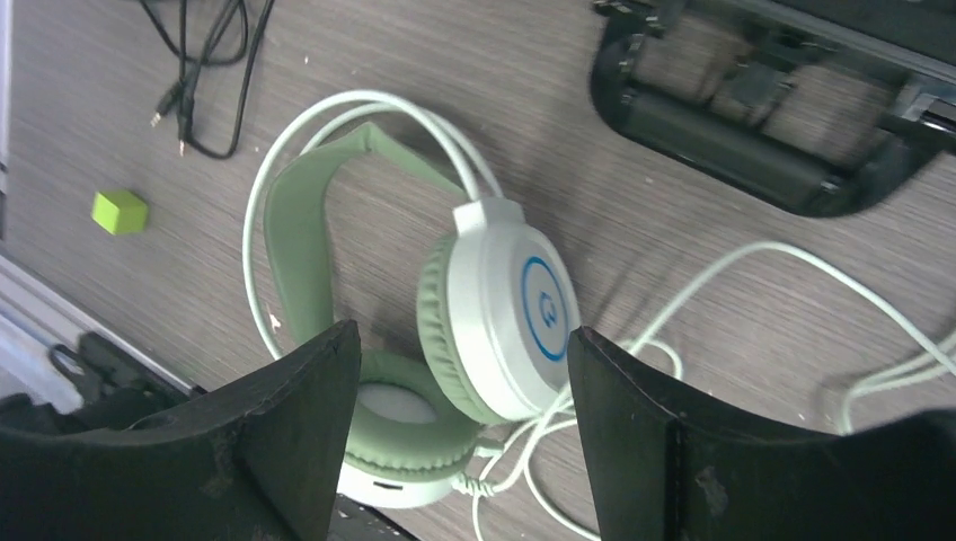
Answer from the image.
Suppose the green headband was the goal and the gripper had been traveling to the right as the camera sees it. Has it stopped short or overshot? overshot
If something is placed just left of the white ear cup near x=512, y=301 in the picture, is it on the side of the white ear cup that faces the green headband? yes
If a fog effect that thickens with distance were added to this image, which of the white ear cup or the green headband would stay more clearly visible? the white ear cup
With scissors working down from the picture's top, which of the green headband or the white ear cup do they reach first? the green headband
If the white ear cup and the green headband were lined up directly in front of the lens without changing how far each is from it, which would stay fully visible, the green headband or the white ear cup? the white ear cup
